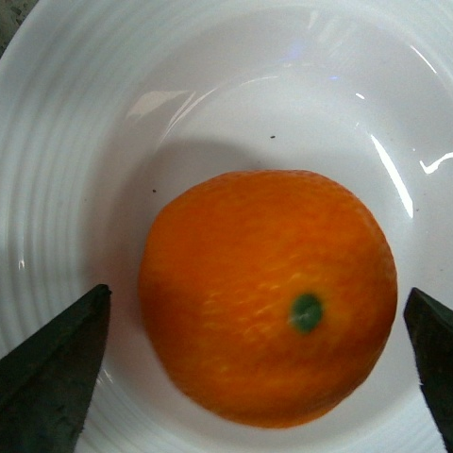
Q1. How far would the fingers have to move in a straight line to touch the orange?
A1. Around 2.1 cm to the orange.

